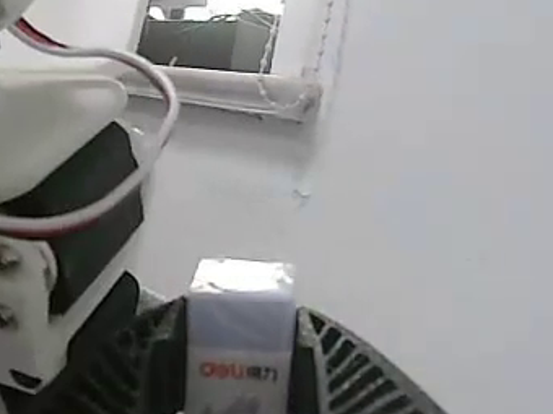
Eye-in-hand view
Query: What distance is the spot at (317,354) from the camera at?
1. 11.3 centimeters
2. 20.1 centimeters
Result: 1.
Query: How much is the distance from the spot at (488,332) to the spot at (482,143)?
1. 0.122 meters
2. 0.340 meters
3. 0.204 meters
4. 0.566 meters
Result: 1.
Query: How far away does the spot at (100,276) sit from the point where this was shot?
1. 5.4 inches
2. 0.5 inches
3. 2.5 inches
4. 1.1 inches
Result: 1.
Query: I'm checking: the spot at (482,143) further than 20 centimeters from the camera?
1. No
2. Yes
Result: 2.
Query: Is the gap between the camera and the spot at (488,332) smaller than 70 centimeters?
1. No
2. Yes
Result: 2.
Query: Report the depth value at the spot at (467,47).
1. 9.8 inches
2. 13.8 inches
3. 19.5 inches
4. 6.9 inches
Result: 3.
